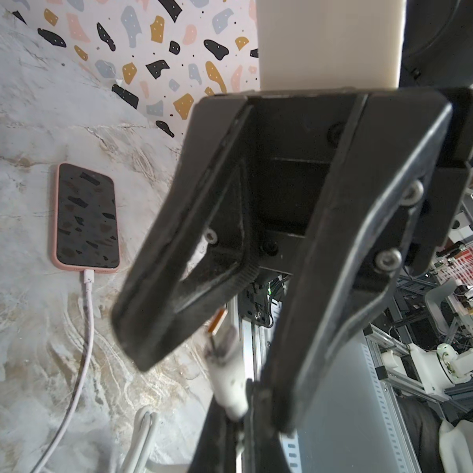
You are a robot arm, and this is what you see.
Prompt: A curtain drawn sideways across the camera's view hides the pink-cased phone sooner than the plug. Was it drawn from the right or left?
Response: left

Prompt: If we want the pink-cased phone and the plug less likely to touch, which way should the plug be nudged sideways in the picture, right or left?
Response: right

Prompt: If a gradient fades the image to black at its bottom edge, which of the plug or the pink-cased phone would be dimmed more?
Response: the plug

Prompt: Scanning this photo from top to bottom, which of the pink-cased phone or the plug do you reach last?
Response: the plug

